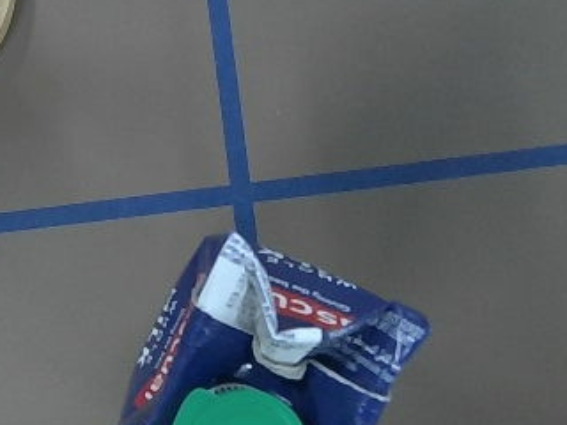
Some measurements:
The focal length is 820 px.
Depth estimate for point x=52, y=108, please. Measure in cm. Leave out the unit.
40.3

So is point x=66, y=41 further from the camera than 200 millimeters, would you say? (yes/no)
yes

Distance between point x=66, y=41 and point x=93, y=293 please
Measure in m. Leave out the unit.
0.128

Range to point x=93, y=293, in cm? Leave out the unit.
39.4

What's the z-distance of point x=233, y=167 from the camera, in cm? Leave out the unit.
40.7

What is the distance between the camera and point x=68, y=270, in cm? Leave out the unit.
39.4

